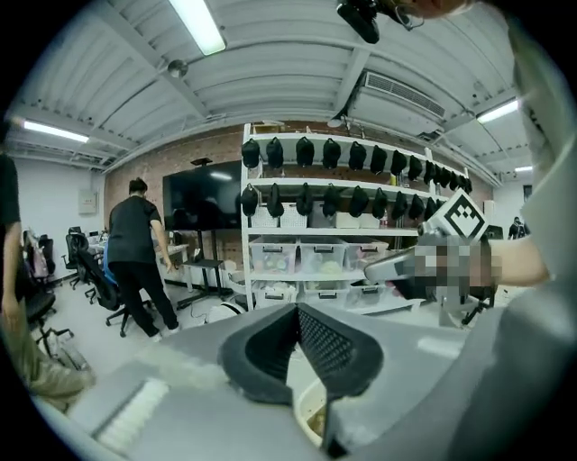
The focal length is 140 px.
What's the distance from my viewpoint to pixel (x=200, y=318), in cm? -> 122.8 cm
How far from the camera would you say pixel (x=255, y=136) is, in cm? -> 103.0 cm
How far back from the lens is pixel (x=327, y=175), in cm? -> 167.4 cm
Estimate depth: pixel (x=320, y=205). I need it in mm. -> 1161 mm
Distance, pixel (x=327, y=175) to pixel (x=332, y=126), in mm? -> 602 mm
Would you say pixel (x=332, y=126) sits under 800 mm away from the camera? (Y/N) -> N
